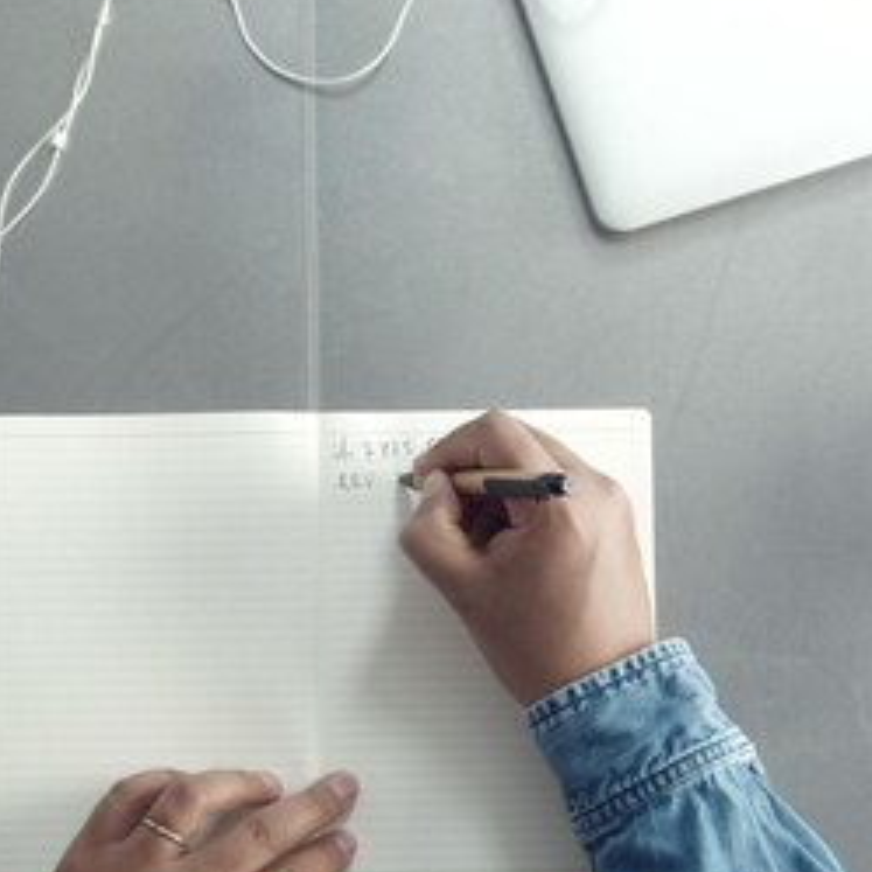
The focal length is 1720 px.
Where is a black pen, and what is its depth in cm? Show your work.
Position in the image: (502, 485)
Opposite edges: (397, 478), (569, 485)
Apparent span = sqrt((569 - 397)**2 + (485 - 478)**2) = 172 px
Actual span ~ 7.2 cm
Distance = focal length * actual span / apparent span = 1720 * 7.2 / 172 = 72.0 cm
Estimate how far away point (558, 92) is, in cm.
77.6
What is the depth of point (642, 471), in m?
0.772
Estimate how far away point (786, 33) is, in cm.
76.2
